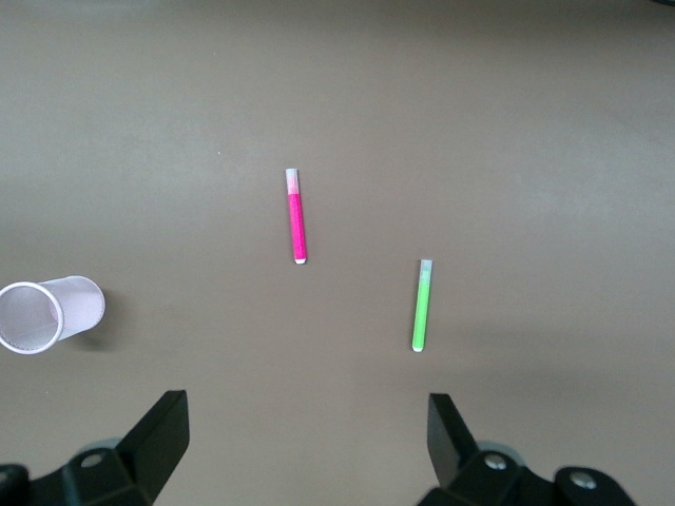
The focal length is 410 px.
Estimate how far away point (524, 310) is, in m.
0.582
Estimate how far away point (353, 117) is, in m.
0.565
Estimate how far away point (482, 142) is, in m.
0.564
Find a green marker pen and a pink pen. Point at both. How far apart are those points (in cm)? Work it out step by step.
Green marker pen: at (425, 266), depth ~ 57.5 cm
Pink pen: at (291, 173), depth ~ 56.6 cm
Gap across the image ~ 22.7 cm
Depth gap = 57.5 - 56.6 = 0.9 cm
Straight-line distance = sqrt(gap across the image**2 + depth gap**2) = sqrt(22.7**2 + 0.9**2) = 22.7 cm
